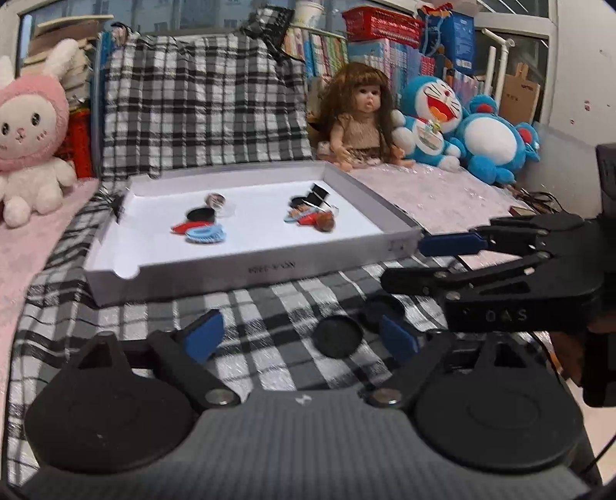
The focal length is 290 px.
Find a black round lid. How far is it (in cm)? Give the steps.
Pixel: (338, 336)
Endpoints: (317, 323), (357, 350)
Span in pixels = √((357 − 317)² + (350 − 323)²) = 48 px
Physical span ≈ 3.2 cm
Distance from the camera = focal length × physical span / span in pixels = 290 × 3.2 / 48 = 19.3 cm
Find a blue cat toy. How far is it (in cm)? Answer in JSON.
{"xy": [436, 115], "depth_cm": 57.5}
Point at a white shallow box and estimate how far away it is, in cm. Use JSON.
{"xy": [216, 269], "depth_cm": 20.3}
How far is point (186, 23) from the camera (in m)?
0.584
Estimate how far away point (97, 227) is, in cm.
26.4
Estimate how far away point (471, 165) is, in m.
0.606
